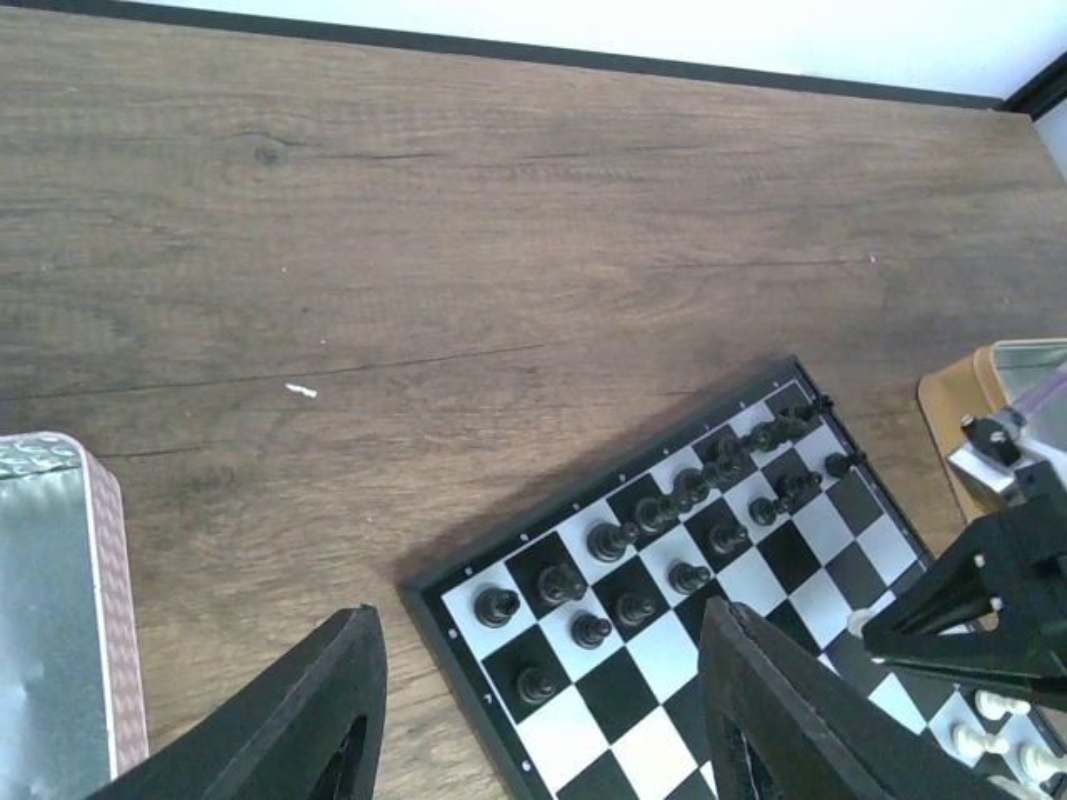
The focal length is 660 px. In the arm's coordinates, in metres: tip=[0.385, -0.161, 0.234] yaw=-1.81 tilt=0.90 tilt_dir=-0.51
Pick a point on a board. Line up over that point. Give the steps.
Board: pixel (617, 732)
Going straight down, the gripper lands at: (385, 681)
Error right in the image ≈ 0.103 m
Error up in the image ≈ -0.021 m
Image right, in the arm's axes = (cos(yaw), sin(yaw)) = (cos(-1.81), sin(-1.81)) = (-0.237, -0.972)
Image up, in the arm's axes = (-sin(yaw), cos(yaw)) = (0.972, -0.237)
Move = error right * image right + error up * image up = 0.103 * (-0.237, -0.972) + (-0.021) * (0.972, -0.237) = (-0.045, -0.095) m
New position = tip + move = (0.385, -0.161) + (-0.045, -0.095) = (0.340, -0.256) m
Distance to move = sqrt((-0.045)^2 + (-0.095)^2) = 0.105 m
Lined up before the move (within 0.02 m)? 0.105 >= 0.02, so no
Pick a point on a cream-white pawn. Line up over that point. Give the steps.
Cream-white pawn: pixel (1039, 762)
Going straight down, the gripper lands at: (385, 681)
Error right in the image ≈ 0.353 m
Error up in the image ≈ -0.041 m
Image right, in the arm's axes = (cos(yaw), sin(yaw)) = (cos(-1.81), sin(-1.81)) = (-0.237, -0.972)
Image up, in the arm's axes = (-sin(yaw), cos(yaw)) = (0.972, -0.237)
Move = error right * image right + error up * image up = 0.353 * (-0.237, -0.972) + (-0.041) * (0.972, -0.237) = (-0.124, -0.333) m
New position = tip + move = (0.385, -0.161) + (-0.124, -0.333) = (0.261, -0.494) m
Distance to move = sqrt((-0.124)^2 + (-0.333)^2) = 0.355 m
Lined up before the move (within 0.02 m)? 0.355 >= 0.02, so no
